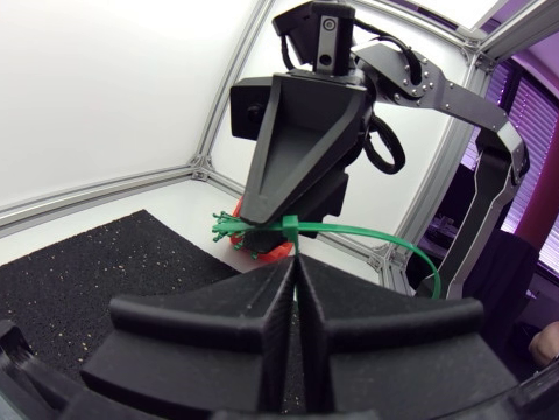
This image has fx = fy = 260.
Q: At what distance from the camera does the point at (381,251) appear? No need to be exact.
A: roughly 0.78 metres
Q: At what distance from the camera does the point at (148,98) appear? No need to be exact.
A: roughly 0.55 metres
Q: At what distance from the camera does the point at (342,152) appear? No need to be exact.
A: roughly 0.12 metres
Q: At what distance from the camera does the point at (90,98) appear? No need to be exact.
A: roughly 0.39 metres
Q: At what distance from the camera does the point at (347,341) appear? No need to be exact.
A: roughly 0.04 metres
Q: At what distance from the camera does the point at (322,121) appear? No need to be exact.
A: roughly 0.13 metres
